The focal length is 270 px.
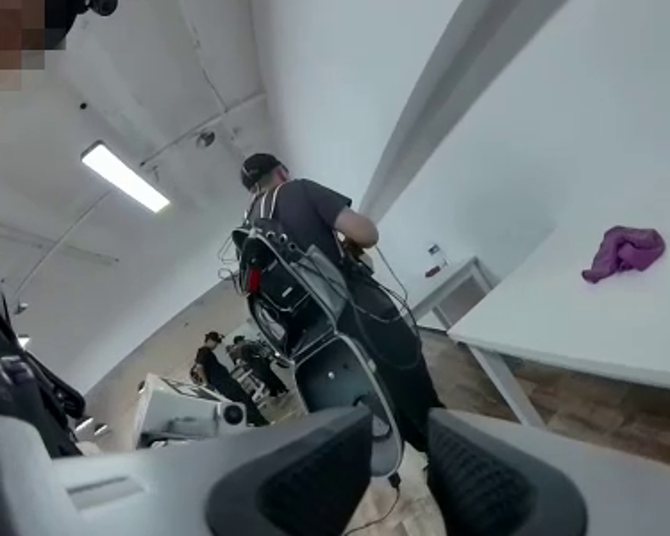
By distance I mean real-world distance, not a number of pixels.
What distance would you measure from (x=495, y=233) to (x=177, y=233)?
405.0 cm

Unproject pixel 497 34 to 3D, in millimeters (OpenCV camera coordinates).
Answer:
(432, -706, 556)

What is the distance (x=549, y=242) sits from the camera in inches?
27.73

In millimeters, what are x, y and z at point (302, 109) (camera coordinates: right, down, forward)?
(-280, -1175, 1908)

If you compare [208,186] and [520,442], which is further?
[208,186]

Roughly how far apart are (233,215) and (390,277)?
8.097ft

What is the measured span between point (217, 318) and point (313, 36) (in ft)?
12.78

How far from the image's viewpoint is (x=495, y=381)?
64.7 centimetres

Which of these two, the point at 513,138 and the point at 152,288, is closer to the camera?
the point at 513,138

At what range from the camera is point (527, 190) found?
794 mm

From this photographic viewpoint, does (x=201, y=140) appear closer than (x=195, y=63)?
No

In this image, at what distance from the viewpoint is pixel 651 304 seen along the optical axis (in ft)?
0.70

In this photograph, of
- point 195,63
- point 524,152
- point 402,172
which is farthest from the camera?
point 195,63

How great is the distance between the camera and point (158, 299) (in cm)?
376.0

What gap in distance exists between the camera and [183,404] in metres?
0.20

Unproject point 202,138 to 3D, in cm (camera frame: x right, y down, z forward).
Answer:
(-122.7, -114.7, 230.4)

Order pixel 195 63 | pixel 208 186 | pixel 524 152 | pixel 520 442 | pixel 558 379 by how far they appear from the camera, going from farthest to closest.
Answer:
1. pixel 208 186
2. pixel 195 63
3. pixel 558 379
4. pixel 524 152
5. pixel 520 442

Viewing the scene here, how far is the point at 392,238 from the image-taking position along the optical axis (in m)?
2.25

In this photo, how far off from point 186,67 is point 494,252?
2630 mm

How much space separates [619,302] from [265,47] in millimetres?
2524

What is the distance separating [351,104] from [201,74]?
1.63 meters

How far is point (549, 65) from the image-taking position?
1.574 feet

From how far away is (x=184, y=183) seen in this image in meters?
3.19
